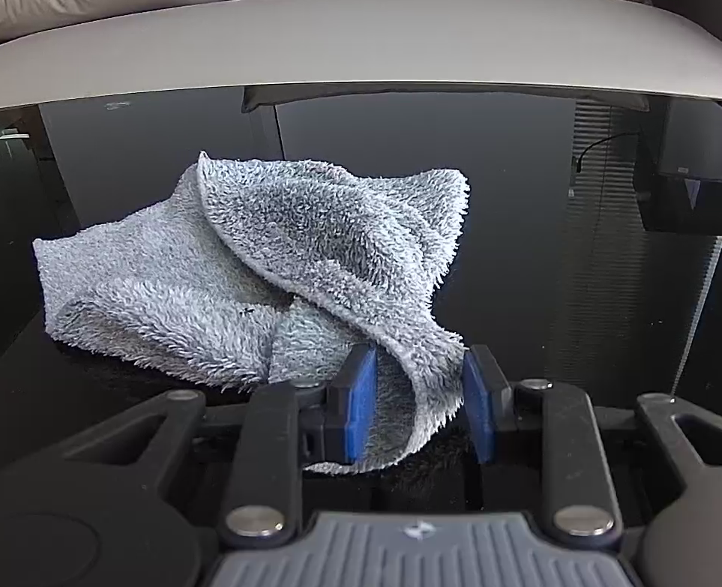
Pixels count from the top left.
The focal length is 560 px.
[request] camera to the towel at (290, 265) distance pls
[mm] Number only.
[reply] 202
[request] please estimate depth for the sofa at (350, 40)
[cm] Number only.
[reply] 66.5
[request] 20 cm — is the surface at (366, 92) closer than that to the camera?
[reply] no
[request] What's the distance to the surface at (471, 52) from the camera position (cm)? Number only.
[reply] 59.2
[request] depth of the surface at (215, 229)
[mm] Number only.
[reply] 246
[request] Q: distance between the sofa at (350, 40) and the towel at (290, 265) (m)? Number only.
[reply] 0.558
